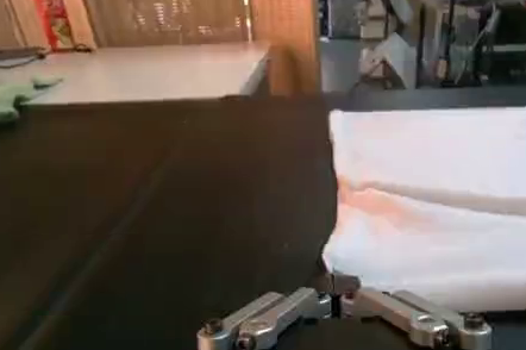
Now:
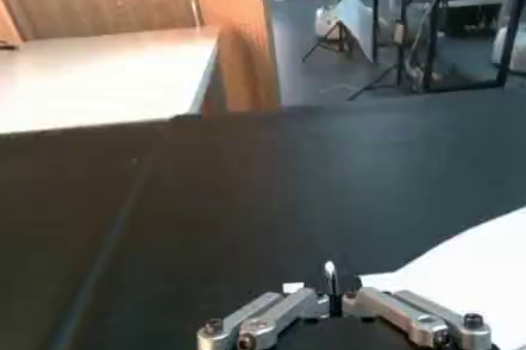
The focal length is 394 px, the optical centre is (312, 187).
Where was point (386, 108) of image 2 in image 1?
[420, 97]
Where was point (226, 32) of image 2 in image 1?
[276, 48]
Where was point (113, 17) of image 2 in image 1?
[177, 33]
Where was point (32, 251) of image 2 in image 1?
[95, 177]
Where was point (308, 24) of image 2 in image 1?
[353, 63]
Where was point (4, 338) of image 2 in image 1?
[67, 228]
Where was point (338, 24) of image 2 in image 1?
[382, 62]
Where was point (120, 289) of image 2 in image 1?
[167, 204]
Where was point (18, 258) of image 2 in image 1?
[82, 181]
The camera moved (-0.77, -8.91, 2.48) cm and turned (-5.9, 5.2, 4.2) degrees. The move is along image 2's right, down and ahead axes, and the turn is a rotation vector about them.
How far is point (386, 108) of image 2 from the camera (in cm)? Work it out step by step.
Same point in image 1: (420, 97)
Lens distortion: small
Corrected for the turn = (420, 97) rotated by (5.9, -5.2, -4.2) degrees = (377, 49)
Parallax in y = 49 - 108 = -59 px
Pixels from centre = 49 - 187 = -138 px
Depth = (focal length * move down - pixels from centre * move ahead) / parallax = (394 * (-8.91) - (-138) * 2.48) / (-59) = (-3510.54 - (-342.24)) / (-59) = -3168.3 / (-59) = 53.7 cm
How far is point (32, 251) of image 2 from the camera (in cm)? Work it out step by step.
Same point in image 1: (95, 177)
Lens distortion: small
Corrected for the turn = (95, 177) rotated by (5.9, -5.2, -4.2) degrees = (43, 153)
Parallax in y = 153 - 251 = -98 px
Pixels from centre = 153 - 187 = -34 px
Depth = (focal length * move down - pixels from centre * move ahead) / parallax = (394 * (-8.91) - (-34) * 2.48) / (-98) = (-3510.54 - (-84.32)) / (-98) = -3426.22 / (-98) = 35.0 cm
